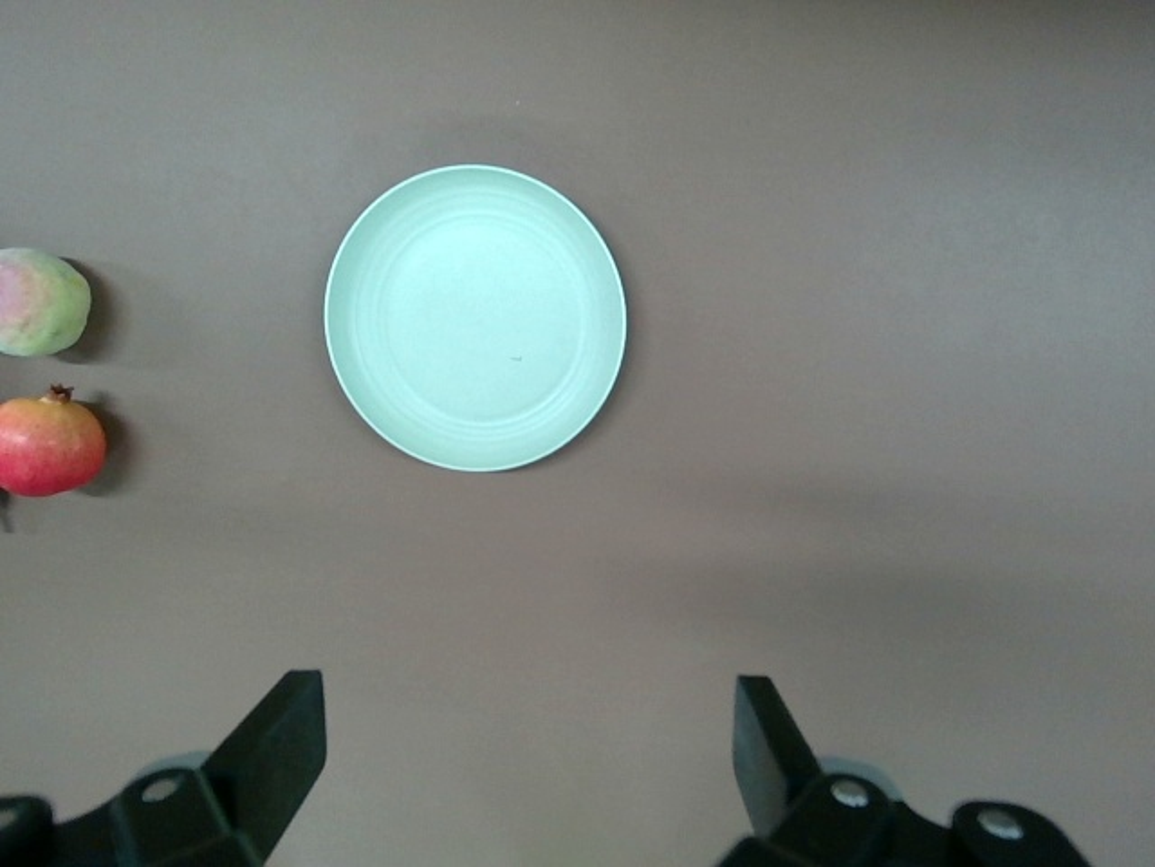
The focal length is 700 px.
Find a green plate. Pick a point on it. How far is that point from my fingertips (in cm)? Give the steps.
Where the fingertips would meet: pixel (536, 690), depth ≈ 16.4 cm
Green plate: pixel (475, 318), depth ≈ 54.4 cm
Forward = object depth - fingertip depth = 54.4 - 16.4 = 38.0 cm
Right of the fingertips ≈ -7.2 cm
Down from the fingertips ≈ -15.1 cm
Total distance = √(forward² + right² + down²) = √(38.0² + (-7.2)² + (-15.1)²) = 41.5 cm
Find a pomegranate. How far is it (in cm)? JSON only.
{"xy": [49, 445], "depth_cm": 50.8}
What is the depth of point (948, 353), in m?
0.55
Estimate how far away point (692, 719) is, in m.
0.61
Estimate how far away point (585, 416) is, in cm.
54.0
